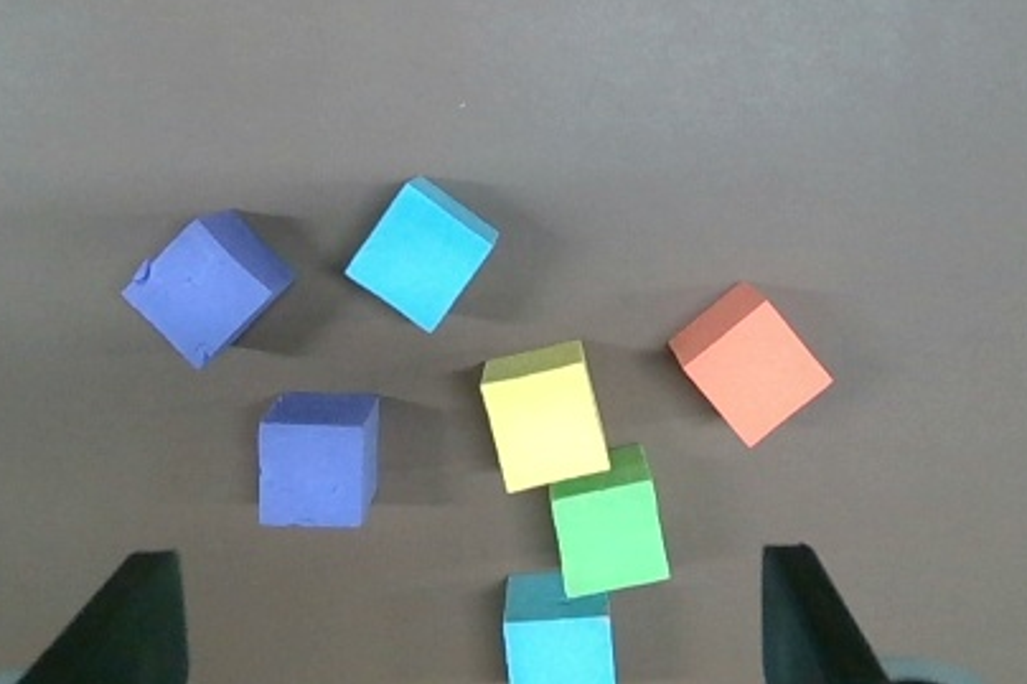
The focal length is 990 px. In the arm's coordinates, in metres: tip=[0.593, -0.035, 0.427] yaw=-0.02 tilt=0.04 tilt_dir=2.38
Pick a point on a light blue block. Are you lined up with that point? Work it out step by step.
Light blue block: pixel (423, 250)
Spot straight below the gripper: (537, 239)
Gap right in the image ≈ -0.060 m
Gap up in the image ≈ 0.003 m
Image right, in the arm's axes = (cos(yaw), sin(yaw)) = (cos(-0.02), sin(-0.02)) = (1.000, -0.020)
Image up, in the arm's axes = (-sin(yaw), cos(yaw)) = (0.020, 1.000)
Move = gap right * image right + gap up * image up = -0.060 * (1.000, -0.020) + 0.003 * (0.020, 1.000) = (-0.060, 0.004) m
New position = tip + move = (0.593, -0.035) + (-0.060, 0.004) = (0.533, -0.031) m
Distance to move = sqrt((-0.060)^2 + 0.004^2) = 0.060 m
Lined up (within 0.02 m)? 0.060 >= 0.02, so no
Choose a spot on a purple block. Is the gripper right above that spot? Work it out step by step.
Purple block: pixel (209, 286)
Spot straight below the gripper: (537, 239)
Gap right in the image ≈ -0.175 m
Gap up in the image ≈ -0.013 m
Image right, in the arm's axes = (cos(yaw), sin(yaw)) = (cos(-0.02), sin(-0.02)) = (1.000, -0.020)
Image up, in the arm's axes = (-sin(yaw), cos(yaw)) = (0.020, 1.000)
Move = gap right * image right + gap up * image up = -0.175 * (1.000, -0.020) + (-0.013) * (0.020, 1.000) = (-0.175, -0.009) m
New position = tip + move = (0.593, -0.035) + (-0.175, -0.009) = (0.418, -0.044) m
Distance to move = sqrt((-0.175)^2 + (-0.009)^2) = 0.175 m
Lined up (within 0.02 m)? 0.175 >= 0.02, so no
